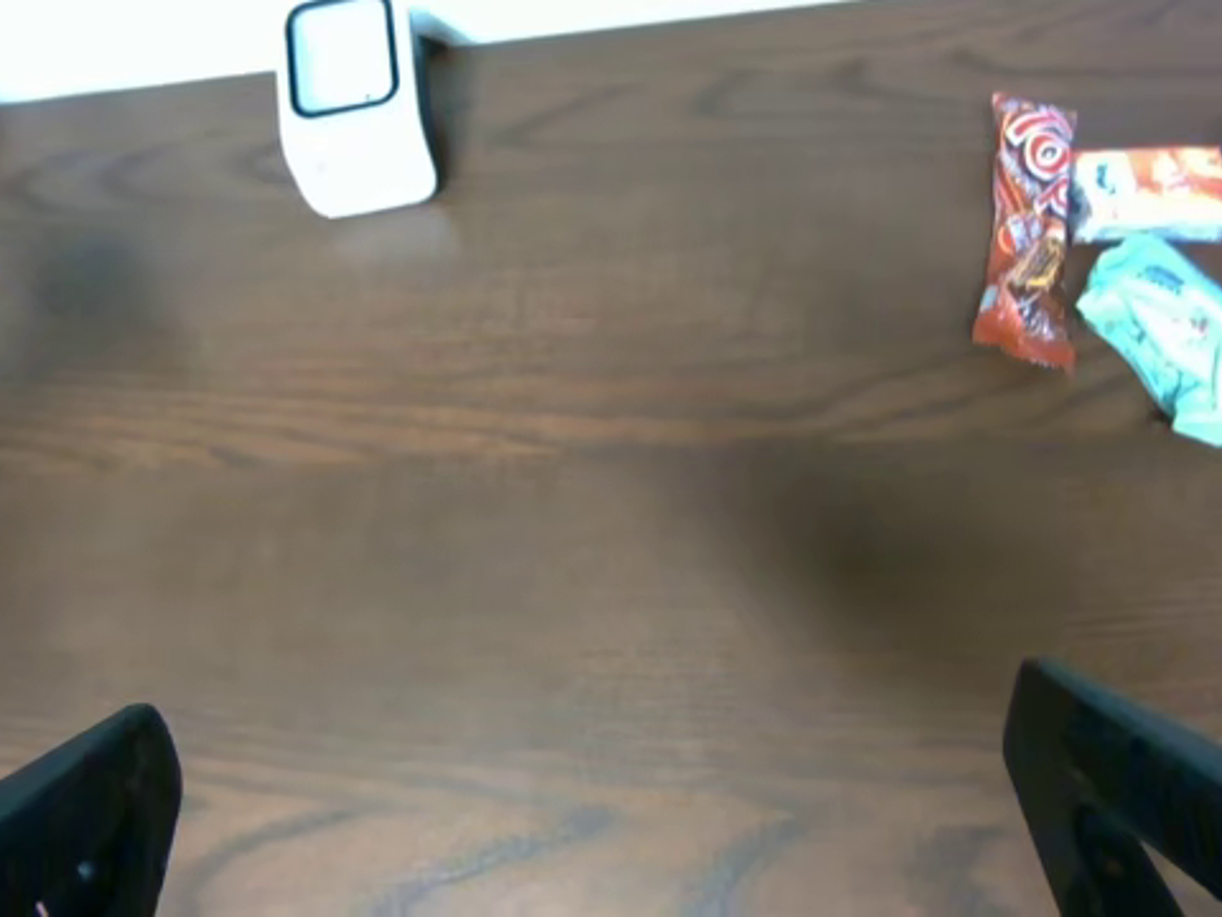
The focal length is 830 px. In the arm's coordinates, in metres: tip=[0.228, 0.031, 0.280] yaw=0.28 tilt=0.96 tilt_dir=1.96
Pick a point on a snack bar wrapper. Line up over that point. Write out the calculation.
Snack bar wrapper: at (1220, 380)
Going straight down, the gripper lands at: (674, 882)
Gap right in the image ≈ 0.255 m
Gap up in the image ≈ 0.197 m
Image right, in the arm's axes = (cos(yaw), sin(yaw)) = (cos(0.28), sin(0.28)) = (0.961, 0.276)
Image up, in the arm's axes = (-sin(yaw), cos(yaw)) = (-0.276, 0.961)
Move = gap right * image right + gap up * image up = 0.255 * (0.961, 0.276) + 0.197 * (-0.276, 0.961) = (0.191, 0.260) m
Goal = tip + move = (0.228, 0.031) + (0.191, 0.260) = (0.419, 0.291) m
Distance to move = sqrt(0.191^2 + 0.260^2) = 0.323 m
Already lined up (within 0.02 m)? 0.323 >= 0.02, so no
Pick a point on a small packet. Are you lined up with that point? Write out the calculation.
Small packet: at (1022, 309)
Going straight down, the gripper lands at: (674, 882)
Gap right in the image ≈ 0.188 m
Gap up in the image ≈ 0.254 m
Image right, in the arm's axes = (cos(yaw), sin(yaw)) = (cos(0.28), sin(0.28)) = (0.961, 0.276)
Image up, in the arm's axes = (-sin(yaw), cos(yaw)) = (-0.276, 0.961)
Move = gap right * image right + gap up * image up = 0.188 * (0.961, 0.276) + 0.254 * (-0.276, 0.961) = (0.111, 0.296) m
Goal = tip + move = (0.228, 0.031) + (0.111, 0.296) = (0.339, 0.327) m
Distance to move = sqrt(0.111^2 + 0.296^2) = 0.316 m
Lined up (within 0.02 m)? 0.316 >= 0.02, so no
